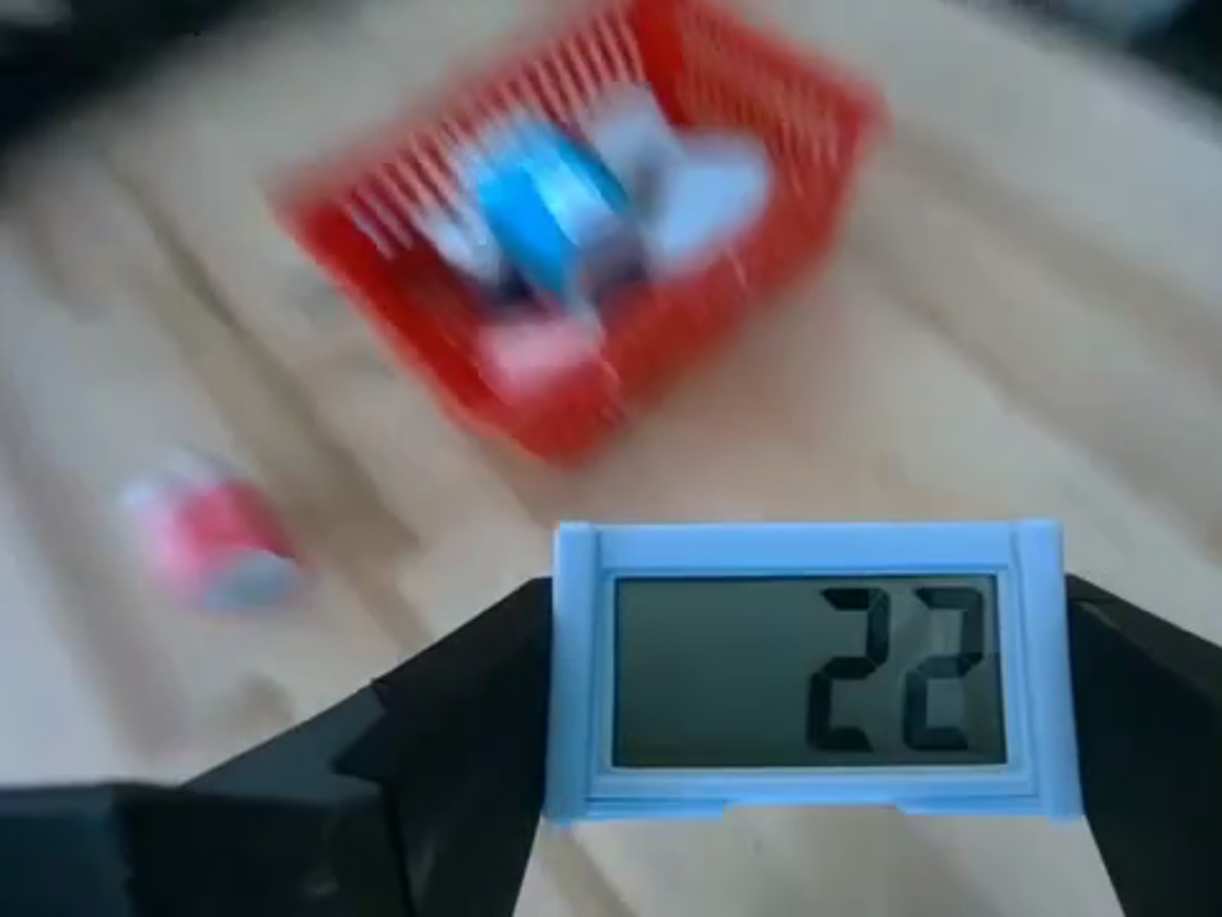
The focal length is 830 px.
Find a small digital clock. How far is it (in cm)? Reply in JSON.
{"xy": [805, 663], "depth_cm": 9.5}
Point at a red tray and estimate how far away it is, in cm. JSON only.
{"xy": [726, 75], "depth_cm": 28.2}
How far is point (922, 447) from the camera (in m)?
0.249
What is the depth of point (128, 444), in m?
0.280
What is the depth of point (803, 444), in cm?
25.3
